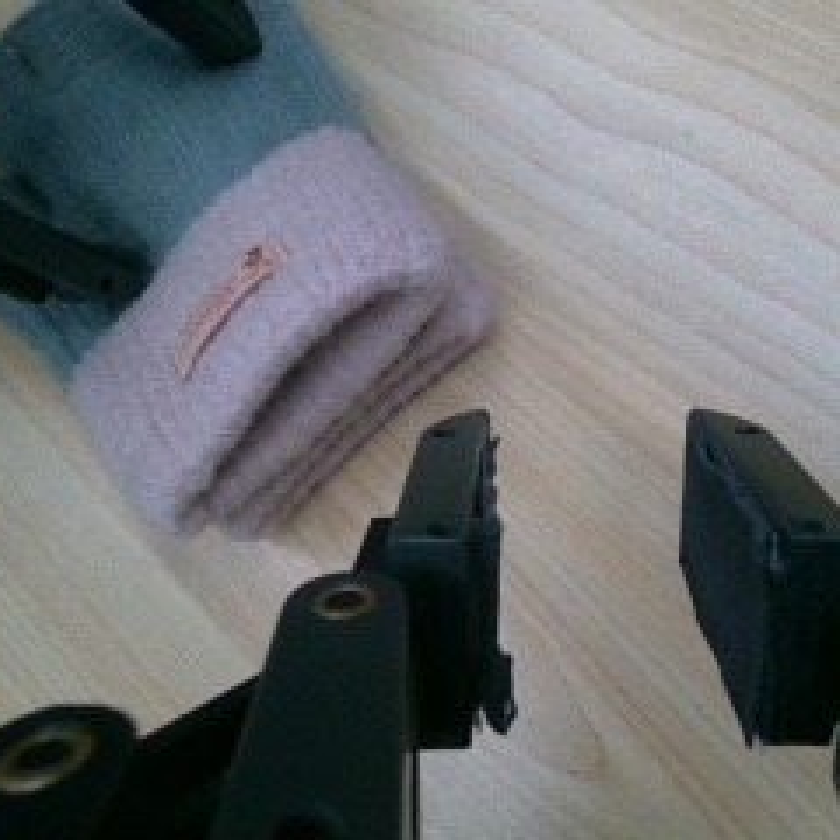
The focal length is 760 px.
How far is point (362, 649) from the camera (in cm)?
6.3
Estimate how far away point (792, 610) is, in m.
0.07
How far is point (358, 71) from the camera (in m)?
0.20
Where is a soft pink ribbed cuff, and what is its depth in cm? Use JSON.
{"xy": [197, 435], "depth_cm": 14.4}
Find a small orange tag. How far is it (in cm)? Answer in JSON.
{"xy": [264, 260], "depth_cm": 14.8}
